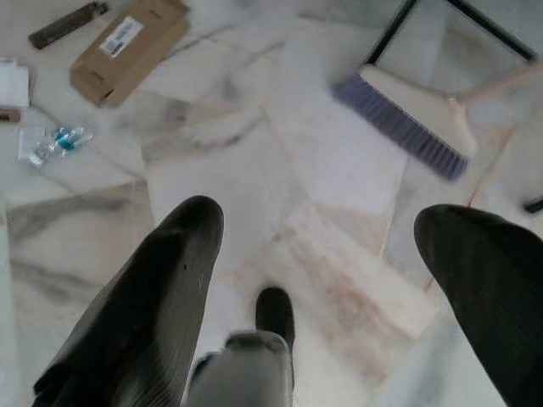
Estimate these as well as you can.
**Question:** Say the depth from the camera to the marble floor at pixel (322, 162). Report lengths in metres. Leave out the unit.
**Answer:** 0.701

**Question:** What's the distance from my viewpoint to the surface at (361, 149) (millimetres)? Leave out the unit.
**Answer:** 699

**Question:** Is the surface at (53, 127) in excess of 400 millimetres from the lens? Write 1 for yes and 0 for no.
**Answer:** 1

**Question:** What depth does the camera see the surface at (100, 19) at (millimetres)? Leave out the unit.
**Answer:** 792

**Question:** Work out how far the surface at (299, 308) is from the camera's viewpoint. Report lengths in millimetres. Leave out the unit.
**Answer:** 658

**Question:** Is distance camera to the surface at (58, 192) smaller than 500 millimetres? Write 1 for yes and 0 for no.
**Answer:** 0

